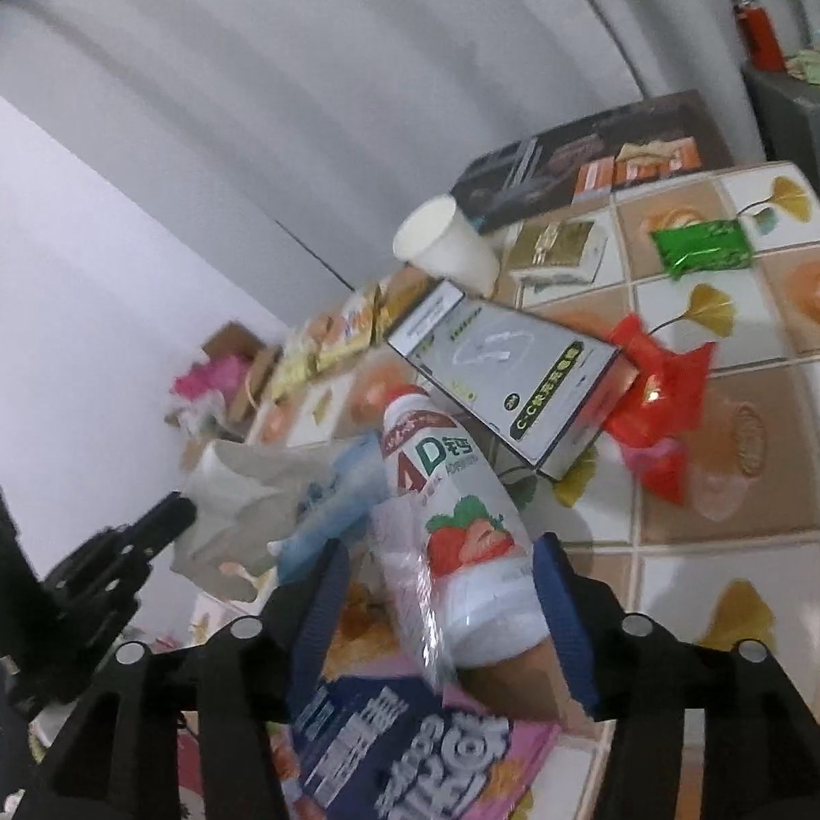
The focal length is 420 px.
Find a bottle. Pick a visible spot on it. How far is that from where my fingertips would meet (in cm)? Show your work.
Where the fingertips would meet: at (441, 560), depth ≈ 12.9 cm
Bottle: at (477, 542), depth ≈ 17.4 cm
Forward = object depth − fingertip depth = 17.4 − 12.9 = 4.5 cm
Right of the fingertips ≈ 1.6 cm
Down from the fingertips ≈ 0.5 cm
Distance = √(forward² + right² + down²) = √(4.5² + 1.6² + 0.5²) = 4.8 cm
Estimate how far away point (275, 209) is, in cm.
113.1
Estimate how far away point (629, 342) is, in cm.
22.4
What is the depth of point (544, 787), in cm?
14.7
